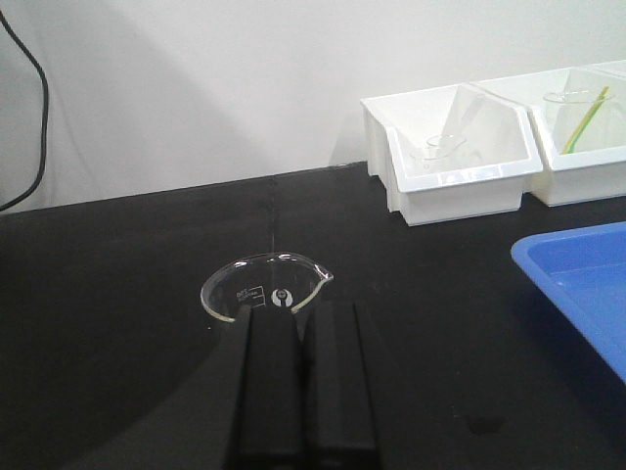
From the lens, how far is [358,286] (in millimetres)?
458

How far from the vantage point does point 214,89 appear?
2.434ft

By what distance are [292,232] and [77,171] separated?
0.411 m

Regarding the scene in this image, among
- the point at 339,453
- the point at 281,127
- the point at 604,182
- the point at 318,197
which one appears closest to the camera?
the point at 339,453

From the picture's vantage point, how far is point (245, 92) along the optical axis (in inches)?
29.37

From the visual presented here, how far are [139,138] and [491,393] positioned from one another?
63.2 cm

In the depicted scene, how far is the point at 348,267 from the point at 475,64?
44.4 cm

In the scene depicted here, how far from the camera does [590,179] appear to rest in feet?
1.739

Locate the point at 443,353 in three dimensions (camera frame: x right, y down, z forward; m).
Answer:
(0.107, 0.105, 0.362)

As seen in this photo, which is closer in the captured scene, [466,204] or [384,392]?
[384,392]

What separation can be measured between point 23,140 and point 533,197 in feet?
2.429

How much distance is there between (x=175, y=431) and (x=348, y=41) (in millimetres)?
723

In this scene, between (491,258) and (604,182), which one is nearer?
(491,258)

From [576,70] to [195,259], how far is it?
0.589 m

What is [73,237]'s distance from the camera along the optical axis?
67.1 cm

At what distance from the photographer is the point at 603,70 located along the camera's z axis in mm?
666

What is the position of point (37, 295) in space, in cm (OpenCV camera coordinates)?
(-29.0, 8.9, 53.4)

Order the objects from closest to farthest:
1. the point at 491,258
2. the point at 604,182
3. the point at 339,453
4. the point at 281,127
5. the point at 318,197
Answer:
the point at 339,453 → the point at 491,258 → the point at 604,182 → the point at 318,197 → the point at 281,127

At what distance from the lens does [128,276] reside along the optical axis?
1.777 feet

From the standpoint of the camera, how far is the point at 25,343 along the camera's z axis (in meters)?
0.455

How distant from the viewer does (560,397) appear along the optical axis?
12.28 inches

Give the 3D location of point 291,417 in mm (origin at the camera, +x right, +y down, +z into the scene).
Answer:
(-1, 32, 77)

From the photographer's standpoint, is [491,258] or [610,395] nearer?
[610,395]
